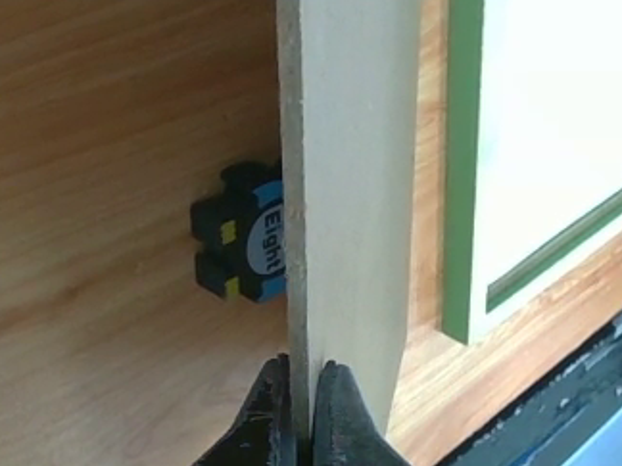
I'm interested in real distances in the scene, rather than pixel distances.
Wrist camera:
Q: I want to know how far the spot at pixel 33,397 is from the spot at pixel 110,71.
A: About 11.8 cm apart.
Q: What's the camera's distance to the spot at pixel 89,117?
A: 27.3 cm or so.
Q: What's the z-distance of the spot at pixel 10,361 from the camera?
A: Around 28.2 cm.
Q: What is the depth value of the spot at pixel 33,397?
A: Close to 29.4 cm.
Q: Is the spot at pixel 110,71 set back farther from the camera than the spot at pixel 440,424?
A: no
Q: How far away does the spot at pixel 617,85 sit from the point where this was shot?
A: The spot at pixel 617,85 sits about 53.7 cm away.
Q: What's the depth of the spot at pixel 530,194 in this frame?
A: About 50.3 cm.
